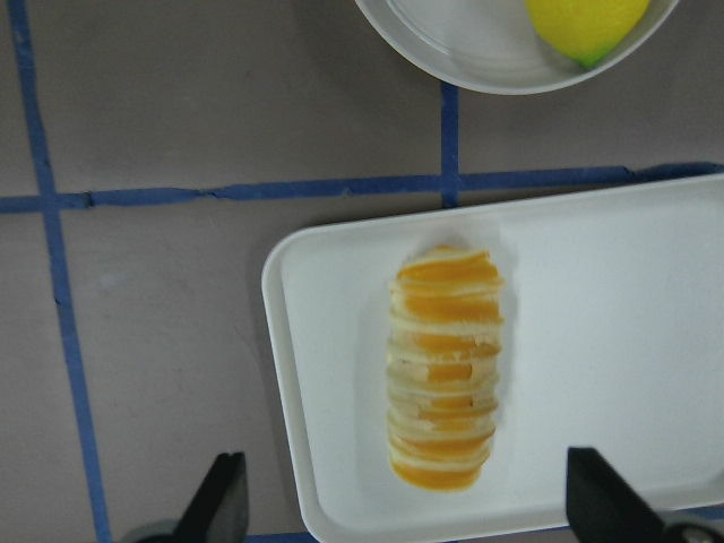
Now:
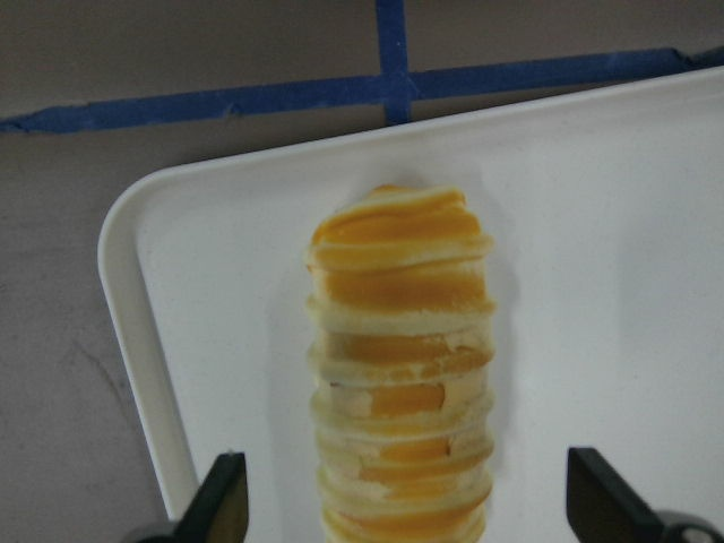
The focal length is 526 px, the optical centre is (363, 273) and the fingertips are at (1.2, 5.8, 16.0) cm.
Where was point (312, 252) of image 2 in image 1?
[398, 284]
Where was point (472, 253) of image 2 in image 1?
[492, 289]
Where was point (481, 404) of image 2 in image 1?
[492, 378]
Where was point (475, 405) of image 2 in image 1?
[489, 378]
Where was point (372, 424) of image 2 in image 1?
[428, 386]
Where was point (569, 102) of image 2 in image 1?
[557, 200]
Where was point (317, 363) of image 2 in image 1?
[394, 348]
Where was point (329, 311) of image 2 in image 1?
[406, 319]
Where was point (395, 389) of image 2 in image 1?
[443, 366]
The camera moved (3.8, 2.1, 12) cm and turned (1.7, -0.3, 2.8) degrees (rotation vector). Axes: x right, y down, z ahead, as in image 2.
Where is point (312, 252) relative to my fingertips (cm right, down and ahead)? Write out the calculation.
Same point in image 1: (398, 284)
Lens distortion: small
With the camera's turn undone = (398, 284) rotated by (-1.7, 0.3, -2.8) degrees = (402, 298)
Shift in x = 402 - 312 = 90 px
Pixels from centre = 402 - 363 = 39 px
Depth = (focal length * move right - pixels from centre * move ahead) / shift = (526 * 3.8 - 39 * 12) / 90 = (1998.8 - 468) / 90 = 1530.8 / 90 = 17.0 cm
Right of the camera = (x - centre x) * depth / focal length = (312 - 363) * 17.0 / 526 = -1.6 cm
Down from the camera = (y - centre y) * depth / focal length = (252 - 273) * 17.0 / 526 = -0.7 cm
From the fingertips = (right, down, depth) - fingertips = (-1.6, -0.7, 17.0) - (1.2, 5.8, 16.0) = (-2.8, -6.5, 1.0) cm
Would closing now pinch that exact spot? no
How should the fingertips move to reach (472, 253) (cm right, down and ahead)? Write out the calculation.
Same point in image 1: (492, 289)
Lens distortion: small
With the camera's turn undone = (492, 289) rotated by (-1.7, 0.3, -2.8) degrees = (496, 298)
Shift in y = 298 - 253 = 45 px
Pixels from centre = 298 - 273 = 25 px
Depth = (focal length * move down - pixels from centre * move ahead) / shift = (526 * 2.1 - 25 * 12) / 45 = (1104.6 - 300) / 45 = 804.6 / 45 = 17.9 cm
Right of the camera = (x - centre x) * depth / focal length = (472 - 363) * 17.9 / 526 = 3.7 cm
Down from the camera = (y - centre y) * depth / focal length = (253 - 273) * 17.9 / 526 = -0.7 cm
From the fingertips = (right, down, depth) - fingertips = (3.7, -0.7, 17.9) - (1.2, 5.8, 16.0) = (2.5, -6.5, 1.9) cm
Would closing now pinch that exact spot? no
